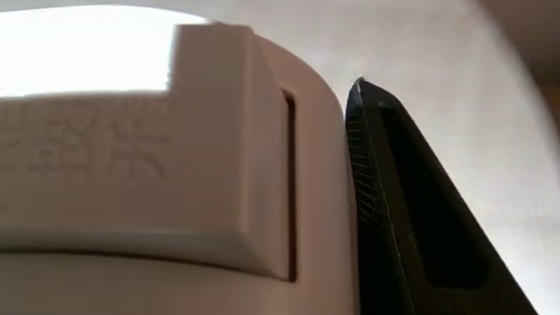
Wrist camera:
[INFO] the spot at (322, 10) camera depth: 0.394 m
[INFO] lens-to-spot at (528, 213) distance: 0.363 m
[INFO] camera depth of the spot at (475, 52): 0.392 m
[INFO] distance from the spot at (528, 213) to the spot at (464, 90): 0.082 m
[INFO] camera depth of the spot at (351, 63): 0.384 m
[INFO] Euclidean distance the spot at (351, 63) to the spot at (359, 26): 0.028 m
